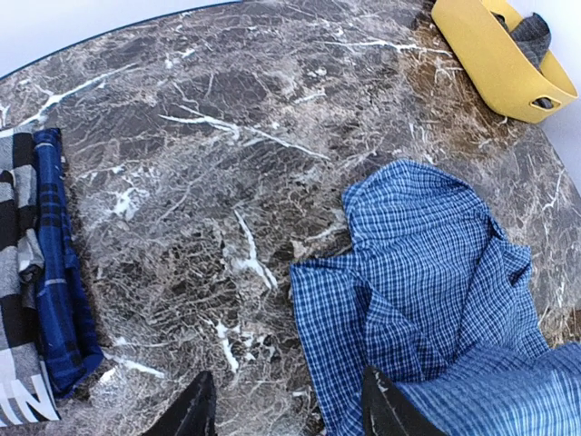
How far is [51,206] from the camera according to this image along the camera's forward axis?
193mm

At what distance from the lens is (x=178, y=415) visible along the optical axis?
0.241 feet

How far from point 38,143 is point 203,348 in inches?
8.82

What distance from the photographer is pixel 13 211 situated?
170mm

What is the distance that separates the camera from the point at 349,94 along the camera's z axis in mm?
340

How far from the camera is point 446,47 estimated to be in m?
0.46

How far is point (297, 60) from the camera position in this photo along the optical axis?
0.34m

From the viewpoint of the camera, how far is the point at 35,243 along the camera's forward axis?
0.18 m

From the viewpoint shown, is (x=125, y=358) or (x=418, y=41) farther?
(x=418, y=41)

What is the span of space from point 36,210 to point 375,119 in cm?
34.6

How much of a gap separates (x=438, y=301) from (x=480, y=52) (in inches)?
15.93

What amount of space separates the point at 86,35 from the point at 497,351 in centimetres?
60.4

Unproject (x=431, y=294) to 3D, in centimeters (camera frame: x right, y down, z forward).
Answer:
(13.7, 7.0, 25.9)

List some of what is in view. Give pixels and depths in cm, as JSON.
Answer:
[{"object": "black-and-white plaid shirt", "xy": [16, 272], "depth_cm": 16.0}]

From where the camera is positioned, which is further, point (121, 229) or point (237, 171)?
point (237, 171)

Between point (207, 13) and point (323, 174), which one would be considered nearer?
point (323, 174)

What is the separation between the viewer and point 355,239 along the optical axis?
0.26 meters

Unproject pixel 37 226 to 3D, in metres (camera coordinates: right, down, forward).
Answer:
(-0.184, 0.006, 0.184)
